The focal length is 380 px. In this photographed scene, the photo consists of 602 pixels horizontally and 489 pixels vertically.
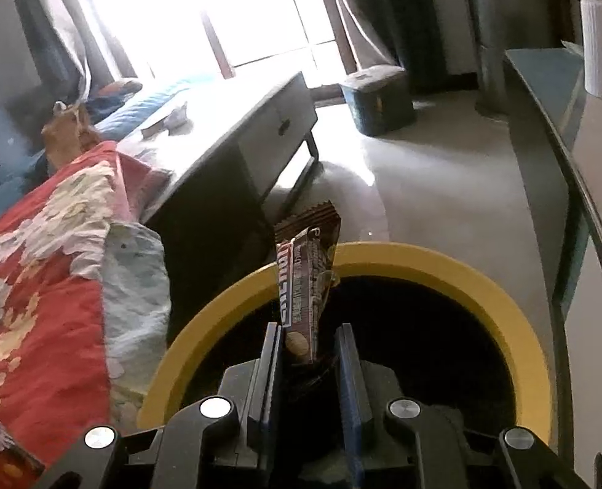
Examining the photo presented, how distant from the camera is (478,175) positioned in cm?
117.3

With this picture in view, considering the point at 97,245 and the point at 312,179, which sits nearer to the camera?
the point at 97,245

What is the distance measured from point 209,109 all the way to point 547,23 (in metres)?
1.377

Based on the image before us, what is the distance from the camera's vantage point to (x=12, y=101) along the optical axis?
7.448ft

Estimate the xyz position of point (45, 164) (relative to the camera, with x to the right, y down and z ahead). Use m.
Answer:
(-1.532, -0.475, 1.851)

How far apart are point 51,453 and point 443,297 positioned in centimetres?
28.0

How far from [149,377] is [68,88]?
2.667m

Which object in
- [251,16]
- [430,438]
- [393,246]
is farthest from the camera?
[251,16]

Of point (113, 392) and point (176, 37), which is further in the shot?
point (176, 37)

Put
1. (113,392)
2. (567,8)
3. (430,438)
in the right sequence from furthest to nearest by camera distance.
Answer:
(567,8), (113,392), (430,438)

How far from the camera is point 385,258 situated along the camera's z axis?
289 millimetres

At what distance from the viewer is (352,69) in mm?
2017

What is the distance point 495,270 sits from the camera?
868mm

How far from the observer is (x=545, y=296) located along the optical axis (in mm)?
748

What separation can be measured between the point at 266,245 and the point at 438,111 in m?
1.064

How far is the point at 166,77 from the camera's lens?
7.353 feet

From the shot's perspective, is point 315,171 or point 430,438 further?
point 315,171

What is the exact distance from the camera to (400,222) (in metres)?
1.132

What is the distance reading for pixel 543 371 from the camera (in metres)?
0.172

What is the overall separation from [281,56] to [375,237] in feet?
5.251

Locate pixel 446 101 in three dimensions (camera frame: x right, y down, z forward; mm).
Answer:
(713, -705, 1673)

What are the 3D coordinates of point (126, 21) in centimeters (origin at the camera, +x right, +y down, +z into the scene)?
(-127.7, -161.5, 218.7)

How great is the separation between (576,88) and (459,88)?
1.254m
